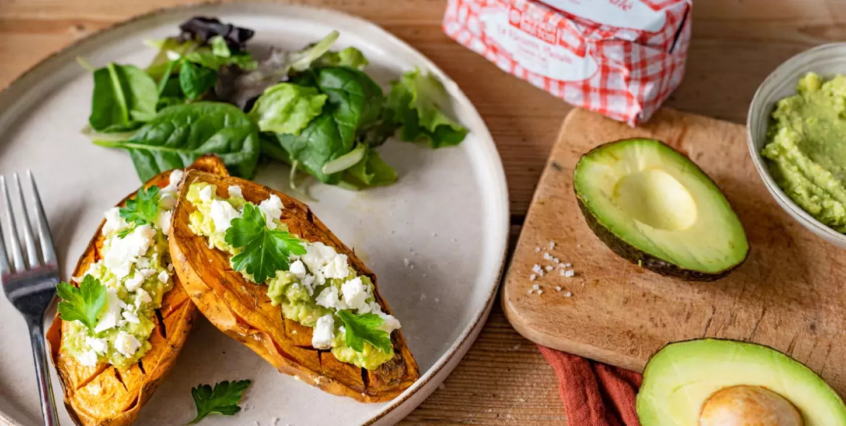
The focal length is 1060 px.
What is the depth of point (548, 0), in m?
0.613
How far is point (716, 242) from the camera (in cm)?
54.6
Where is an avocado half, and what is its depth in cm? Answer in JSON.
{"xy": [659, 210], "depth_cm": 58.3}
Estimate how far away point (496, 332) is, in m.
0.582
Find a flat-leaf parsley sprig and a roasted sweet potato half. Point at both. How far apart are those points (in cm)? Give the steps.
Flat-leaf parsley sprig: at (261, 245), depth ≈ 50.4 cm
Roasted sweet potato half: at (268, 318), depth ≈ 50.7 cm
Difference across the image ≈ 3.5 cm
Depth difference = 50.7 - 50.4 = 0.3 cm
Distance = sqrt(difference across the image^2 + depth difference^2) = sqrt(3.5^2 + 0.3^2) = 3.5 cm
